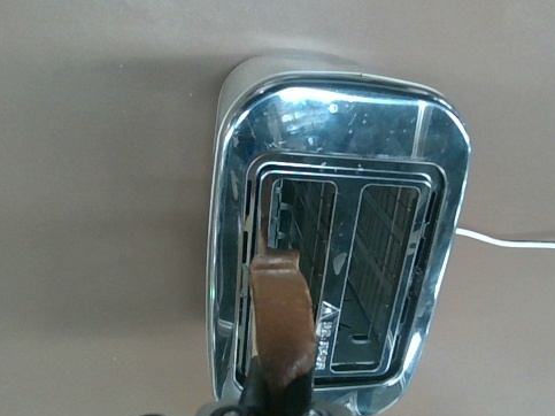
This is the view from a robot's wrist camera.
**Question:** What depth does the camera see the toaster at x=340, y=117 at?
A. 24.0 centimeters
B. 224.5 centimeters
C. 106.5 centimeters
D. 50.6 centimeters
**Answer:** A.

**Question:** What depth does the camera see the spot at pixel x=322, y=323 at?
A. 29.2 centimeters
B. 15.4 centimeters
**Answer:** A.

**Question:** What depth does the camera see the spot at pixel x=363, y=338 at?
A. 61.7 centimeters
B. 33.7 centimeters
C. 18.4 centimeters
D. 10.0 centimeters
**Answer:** B.

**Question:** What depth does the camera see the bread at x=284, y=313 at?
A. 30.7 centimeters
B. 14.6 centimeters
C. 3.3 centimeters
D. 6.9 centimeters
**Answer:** B.

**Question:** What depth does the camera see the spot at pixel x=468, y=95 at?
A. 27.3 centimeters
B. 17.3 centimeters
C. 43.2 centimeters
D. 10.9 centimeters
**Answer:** C.

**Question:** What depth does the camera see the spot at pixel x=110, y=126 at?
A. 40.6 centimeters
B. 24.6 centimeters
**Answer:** A.

